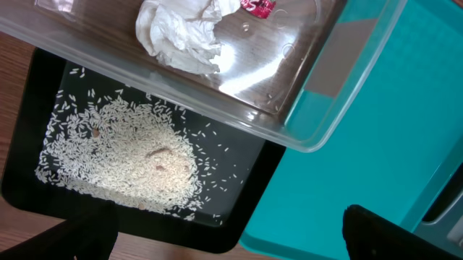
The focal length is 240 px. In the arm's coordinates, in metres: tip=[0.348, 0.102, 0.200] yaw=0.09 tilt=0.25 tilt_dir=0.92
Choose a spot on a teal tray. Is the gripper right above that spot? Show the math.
Teal tray: pixel (383, 166)
Where the gripper would land: (203, 113)
Gap right in the image ≈ 0.276 m
Gap up in the image ≈ -0.089 m
Image right, in the arm's axes = (cos(yaw), sin(yaw)) = (cos(0.09), sin(0.09)) = (0.996, 0.090)
Image up, in the arm's axes = (-sin(yaw), cos(yaw)) = (-0.090, 0.996)
Move = gap right × image right + gap up × image up = 0.276 × (0.996, 0.090) + (-0.089) × (-0.090, 0.996) = (0.283, -0.064) m
New position = tip + move = (0.348, 0.102) + (0.283, -0.064) = (0.631, 0.038) m
Distance to move = √(0.283² + (-0.064)²) = 0.290 m
Lined up (within 0.02 m)? 0.290 ≥ 0.02, so no
